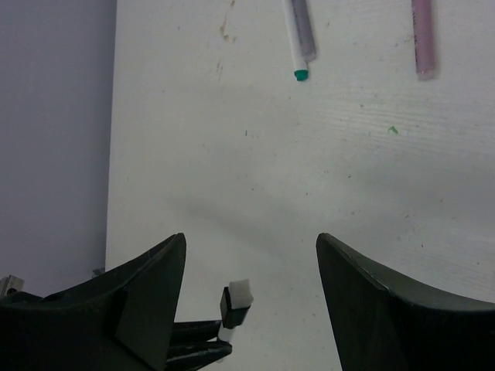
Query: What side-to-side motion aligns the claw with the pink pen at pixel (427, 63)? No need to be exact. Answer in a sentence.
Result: To be in line with the pink pen at pixel (427, 63), the fingertips should slide 0.12 metres right.
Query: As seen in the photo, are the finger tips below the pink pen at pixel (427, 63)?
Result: Yes.
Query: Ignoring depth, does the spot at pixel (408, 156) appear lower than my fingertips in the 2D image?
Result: No.
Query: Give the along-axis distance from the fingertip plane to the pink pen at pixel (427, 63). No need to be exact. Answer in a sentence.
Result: The pink pen at pixel (427, 63) lies ahead of the gripper tips, along the gripper axis, by 0.12 metres.
